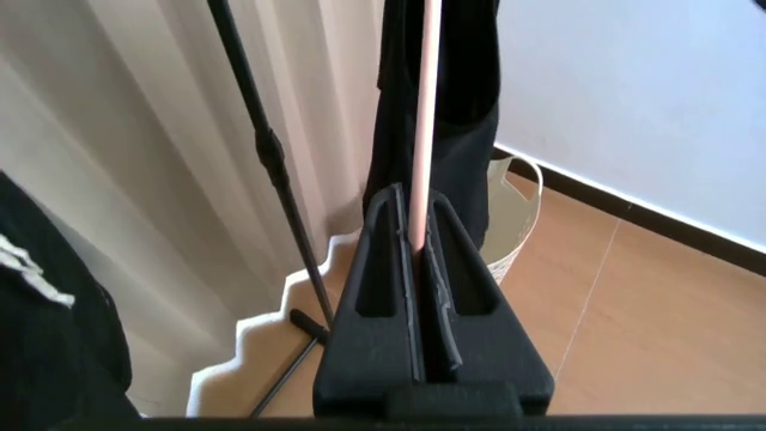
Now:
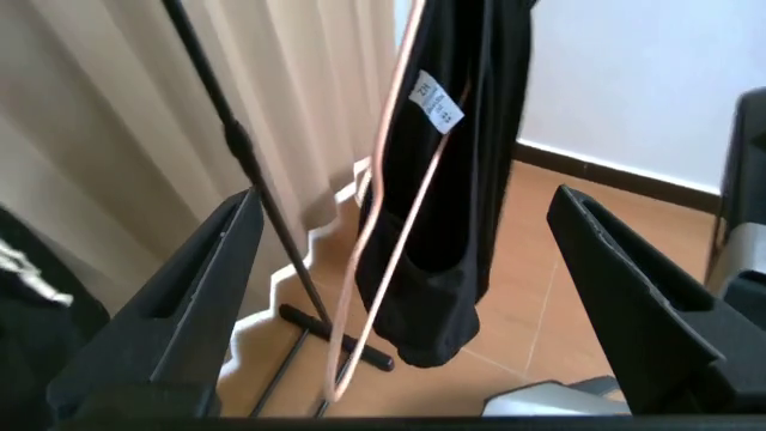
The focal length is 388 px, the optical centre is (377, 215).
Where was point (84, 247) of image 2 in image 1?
[102, 235]
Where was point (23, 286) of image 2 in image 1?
[26, 285]
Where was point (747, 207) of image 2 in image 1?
out of view
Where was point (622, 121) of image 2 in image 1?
[678, 165]
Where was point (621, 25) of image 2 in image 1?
[692, 64]
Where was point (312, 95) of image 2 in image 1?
[353, 101]
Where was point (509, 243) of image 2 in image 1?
[536, 278]
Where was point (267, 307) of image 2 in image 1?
[277, 309]
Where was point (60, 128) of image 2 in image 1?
[93, 114]
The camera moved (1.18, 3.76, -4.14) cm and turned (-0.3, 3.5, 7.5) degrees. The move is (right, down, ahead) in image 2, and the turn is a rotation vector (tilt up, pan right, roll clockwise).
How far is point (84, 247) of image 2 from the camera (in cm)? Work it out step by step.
In image 1: (102, 235)
Lens distortion: small
With the camera's turn undone = (102, 235) rotated by (0.3, -3.5, -7.5) degrees = (70, 273)
Shift in y = 273 − 247 = 26 px
Pixels from centre = 273 − 215 = 58 px
Depth = (focal length × move down − pixels from centre × move ahead) ÷ shift = (388 × 3.76 − 58 × (-4.14)) ÷ 26 = (1458.88 − (-240.12)) ÷ 26 = 1699 ÷ 26 = 65.3 cm
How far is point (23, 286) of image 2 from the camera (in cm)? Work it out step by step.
In image 1: (26, 285)
Lens distortion: small
With the camera's turn undone = (26, 285) rotated by (0.3, -3.5, -7.5) degrees = (-6, 336)
Shift in y = 336 − 286 = 50 px
Pixels from centre = 336 − 215 = 121 px
Depth = (focal length × move down − pixels from centre × move ahead) ÷ shift = (388 × 3.76 − 121 × (-4.14)) ÷ 50 = (1458.88 − (-500.94)) ÷ 50 = 1959.82 ÷ 50 = 39.2 cm
